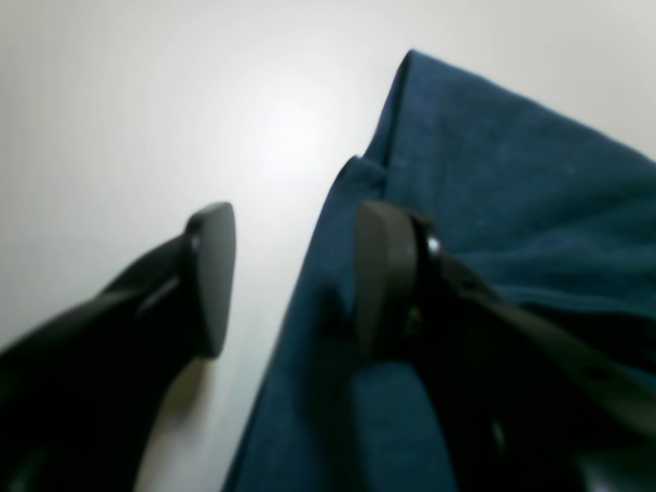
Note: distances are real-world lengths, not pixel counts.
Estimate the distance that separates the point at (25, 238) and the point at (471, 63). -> 21.2 cm.
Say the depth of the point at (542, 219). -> 16.9 cm.
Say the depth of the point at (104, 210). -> 13.8 cm.
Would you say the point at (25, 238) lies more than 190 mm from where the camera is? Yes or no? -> No.
